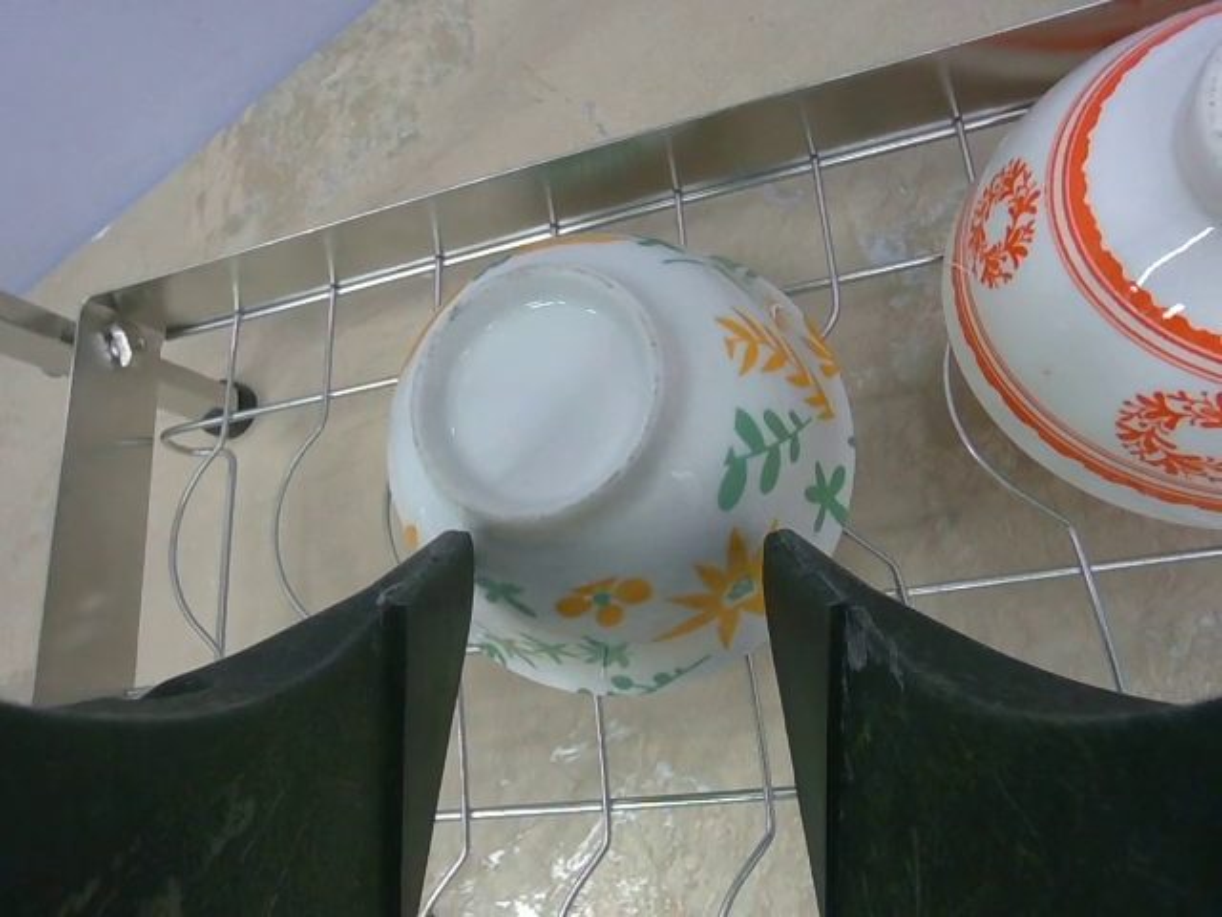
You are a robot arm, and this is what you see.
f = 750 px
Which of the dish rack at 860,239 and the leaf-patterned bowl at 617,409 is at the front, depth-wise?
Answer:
The leaf-patterned bowl
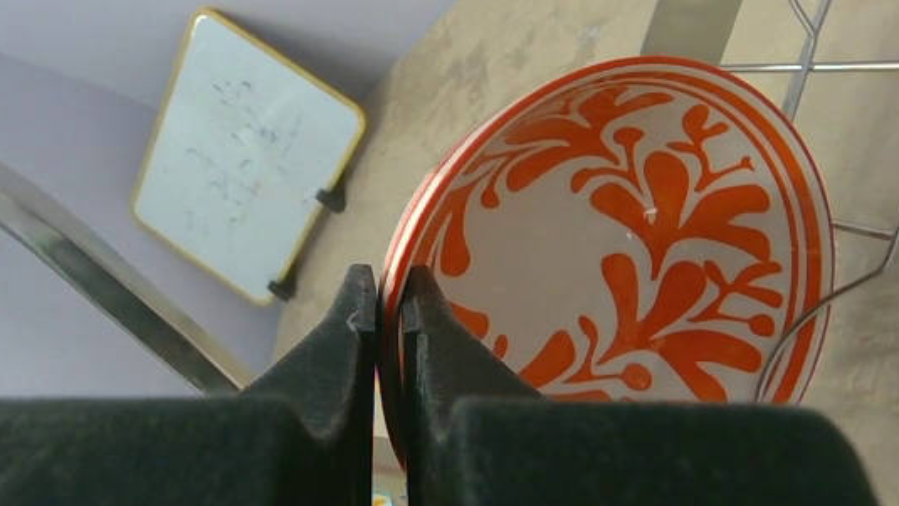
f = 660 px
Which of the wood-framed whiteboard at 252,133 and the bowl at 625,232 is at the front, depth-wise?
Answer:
The bowl
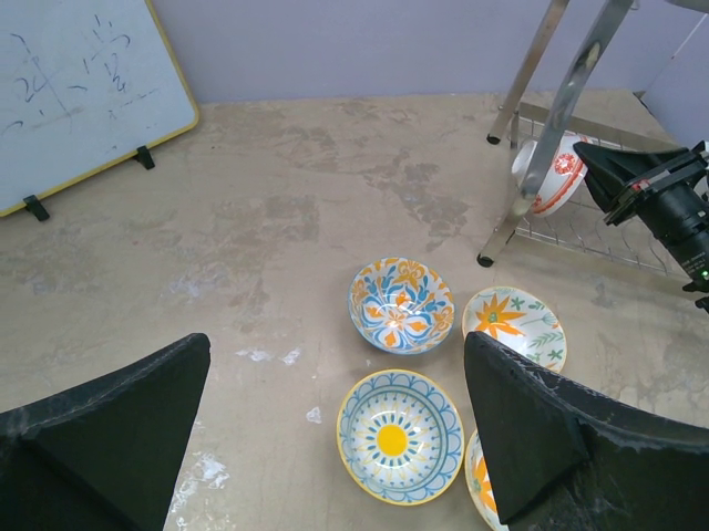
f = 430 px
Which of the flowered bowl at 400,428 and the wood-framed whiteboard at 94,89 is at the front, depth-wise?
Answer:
The flowered bowl
